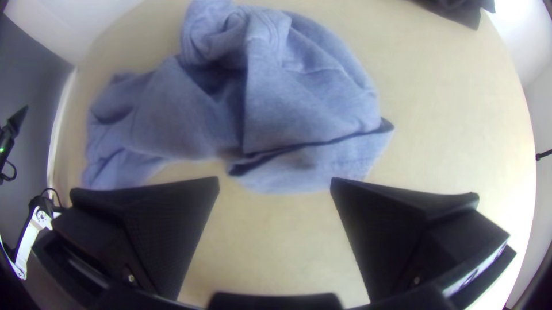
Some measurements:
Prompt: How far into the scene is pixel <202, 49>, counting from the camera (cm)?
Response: 15.3 centimeters

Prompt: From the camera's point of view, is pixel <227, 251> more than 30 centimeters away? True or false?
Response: false

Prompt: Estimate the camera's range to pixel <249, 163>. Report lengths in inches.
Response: 5.2 inches

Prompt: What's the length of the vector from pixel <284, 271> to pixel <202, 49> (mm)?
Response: 203 millimeters

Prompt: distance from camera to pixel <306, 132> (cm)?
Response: 11.6 centimeters

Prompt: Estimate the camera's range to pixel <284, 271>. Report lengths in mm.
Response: 136 millimeters

